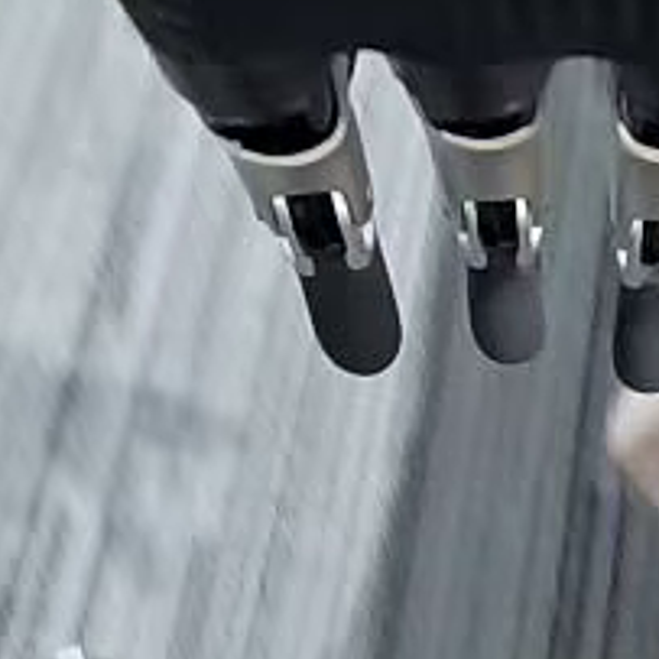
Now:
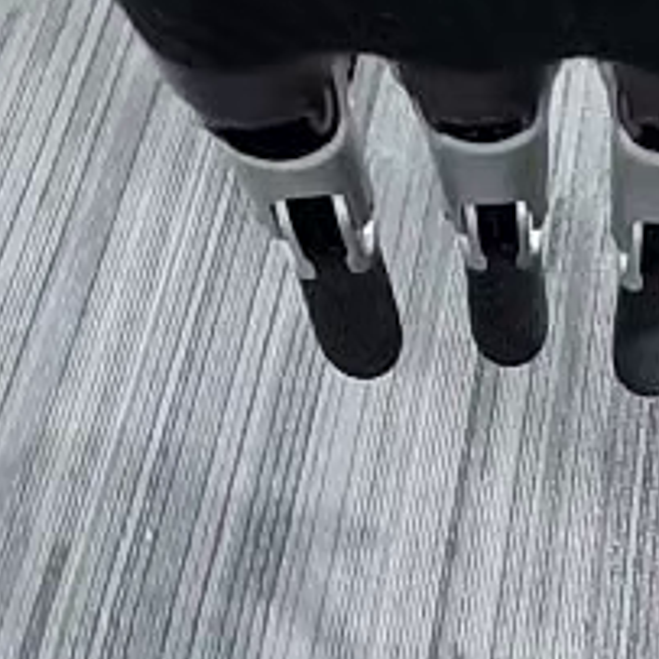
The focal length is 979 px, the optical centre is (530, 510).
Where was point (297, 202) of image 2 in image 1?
on the gripper
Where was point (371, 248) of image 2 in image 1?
on the gripper
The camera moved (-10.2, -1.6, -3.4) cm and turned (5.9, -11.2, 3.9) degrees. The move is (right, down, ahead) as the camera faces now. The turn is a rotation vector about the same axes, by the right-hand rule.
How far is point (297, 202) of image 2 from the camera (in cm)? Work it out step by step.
In image 1: it moves with the camera, so can't triangulate
Depth by eye ≈ 13.5 cm
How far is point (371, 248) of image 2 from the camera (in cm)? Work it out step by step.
In image 1: it moves with the camera, so can't triangulate
Depth by eye ≈ 14.9 cm
